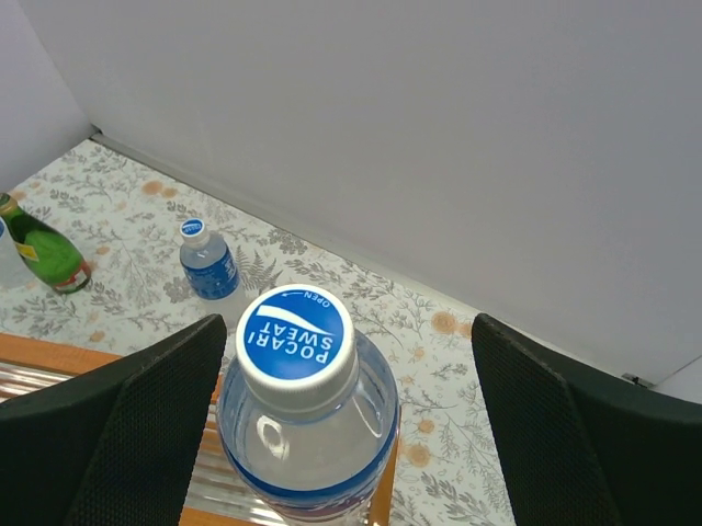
I want to know how far the blue label located at (293, 333) is from the camera.
A) 2.8 centimeters B) 6.7 centimeters C) 10.4 centimeters D) 4.4 centimeters

C) 10.4 centimeters

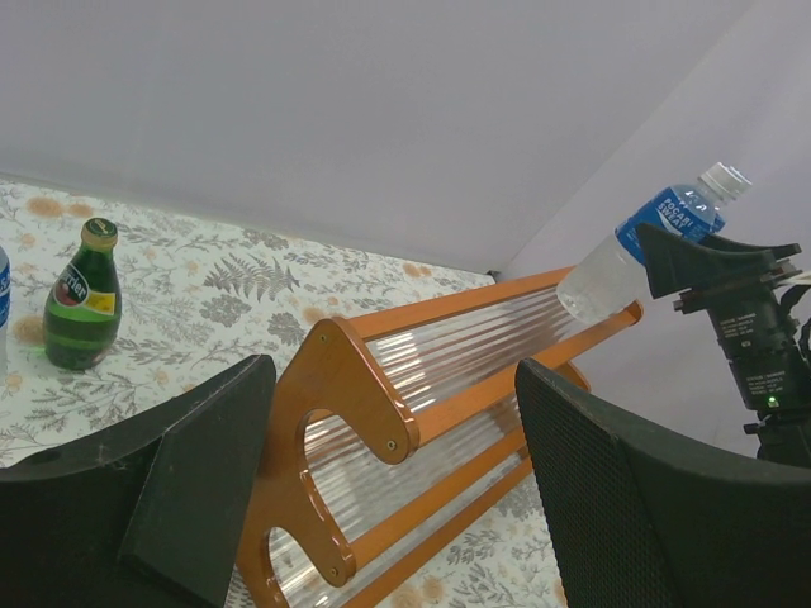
I want to know how far the green bottle is from the camera.
A) 98.2 centimeters B) 46.6 centimeters

B) 46.6 centimeters

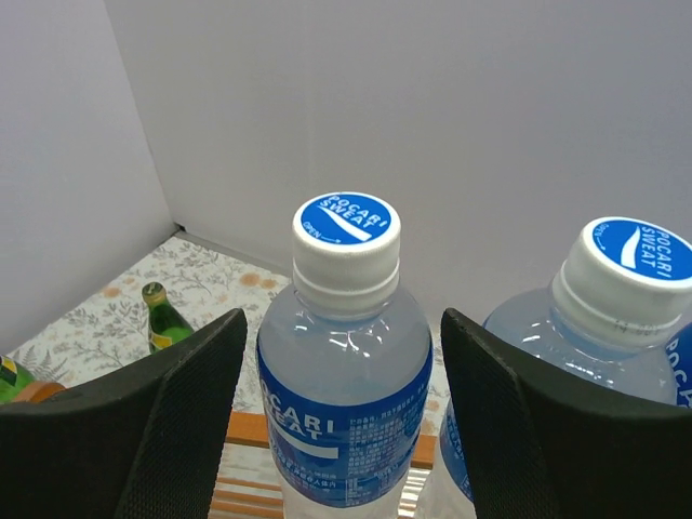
I want to know how far the blue label located at (342, 454) is from the camera.
A) 25.7 centimeters B) 13.5 centimeters C) 49.0 centimeters D) 7.1 centimeters

B) 13.5 centimeters

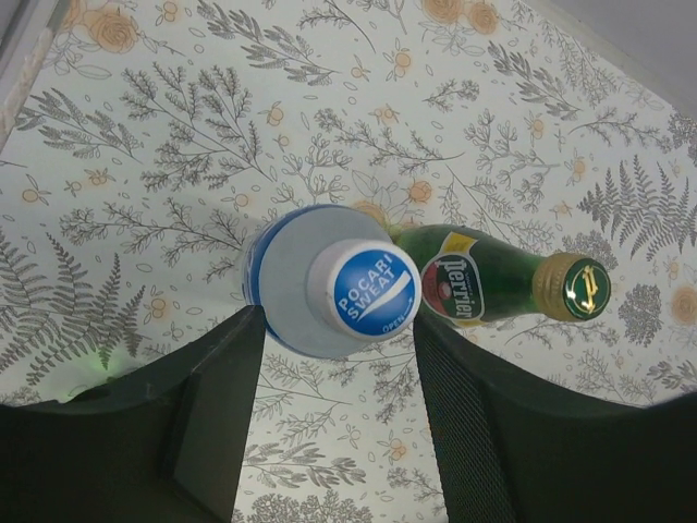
I want to know how far the blue label located at (374, 286) is from the camera.
A) 12.0 centimeters B) 2.5 centimeters C) 5.5 centimeters D) 1.2 centimeters

A) 12.0 centimeters

